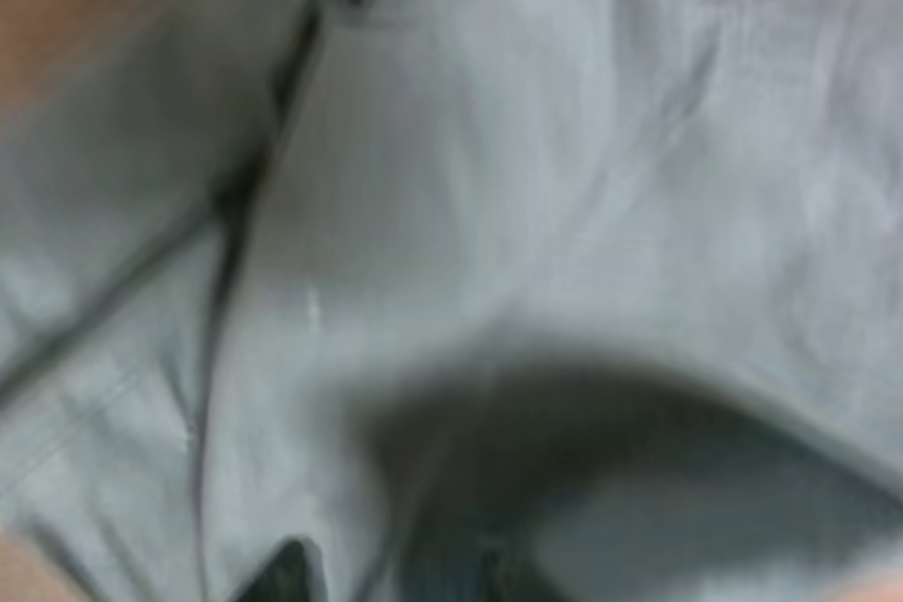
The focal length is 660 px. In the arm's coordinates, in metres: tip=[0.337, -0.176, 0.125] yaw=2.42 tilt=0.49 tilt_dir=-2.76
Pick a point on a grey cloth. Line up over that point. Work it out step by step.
Grey cloth: pixel (618, 333)
Where the gripper would land: (313, 440)
Offset right in the picture ≈ 0.108 m
Offset up in the picture ≈ 0.033 m
Picture right, in the arm's axes = (cos(yaw), sin(yaw)) = (cos(2.42), sin(2.42)) = (-0.751, 0.661)
Picture up, in the arm's axes = (-sin(yaw), cos(yaw)) = (-0.661, -0.751)
Move = offset right × picture right + offset up × picture up = 0.108 × (-0.751, 0.661) + 0.033 × (-0.661, -0.751) = (-0.103, 0.047) m
Target = tip + move = (0.337, -0.176) + (-0.103, 0.047) = (0.234, -0.129) m
Distance to move = √((-0.103)² + 0.047²) = 0.113 m
Lined up to begin with (within 0.02 m)? 0.113 ≥ 0.02, so no
